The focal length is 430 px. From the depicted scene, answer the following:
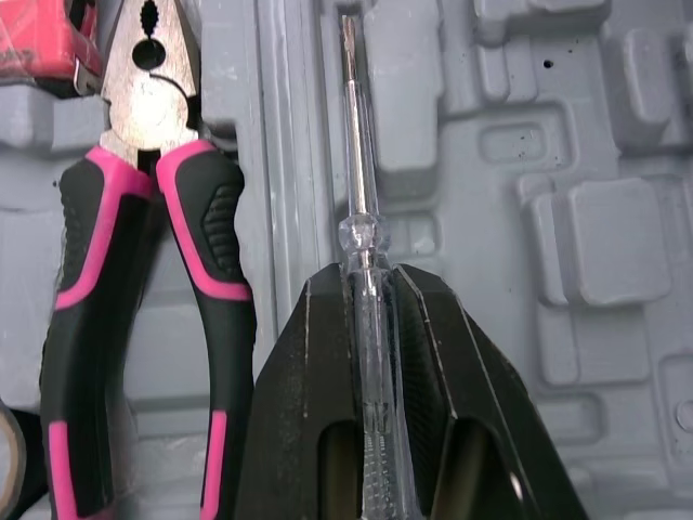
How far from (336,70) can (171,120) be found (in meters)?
0.046

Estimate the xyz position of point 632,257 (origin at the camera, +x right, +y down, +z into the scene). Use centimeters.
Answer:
(7.1, -0.1, 10.4)

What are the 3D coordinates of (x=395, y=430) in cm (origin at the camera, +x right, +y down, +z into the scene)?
(1.0, 3.6, 9.0)

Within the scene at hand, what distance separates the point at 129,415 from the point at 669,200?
16.4 cm

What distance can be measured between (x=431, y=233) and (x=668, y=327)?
66 mm

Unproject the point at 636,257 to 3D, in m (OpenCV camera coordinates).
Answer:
(0.072, -0.001, 0.104)

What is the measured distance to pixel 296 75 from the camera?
4.39 inches

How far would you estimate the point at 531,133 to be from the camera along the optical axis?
0.396 ft

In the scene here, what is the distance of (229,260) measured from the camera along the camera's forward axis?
0.108 metres

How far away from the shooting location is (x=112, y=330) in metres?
0.115

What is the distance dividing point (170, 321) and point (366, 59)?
0.092m

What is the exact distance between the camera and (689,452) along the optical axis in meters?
0.108

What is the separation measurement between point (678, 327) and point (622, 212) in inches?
1.32

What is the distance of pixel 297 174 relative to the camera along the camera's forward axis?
0.110 m

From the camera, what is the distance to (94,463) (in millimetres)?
106

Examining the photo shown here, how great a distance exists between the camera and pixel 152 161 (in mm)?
115

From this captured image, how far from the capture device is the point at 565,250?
10.7cm

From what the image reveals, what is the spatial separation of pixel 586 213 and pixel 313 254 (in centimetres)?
7.0
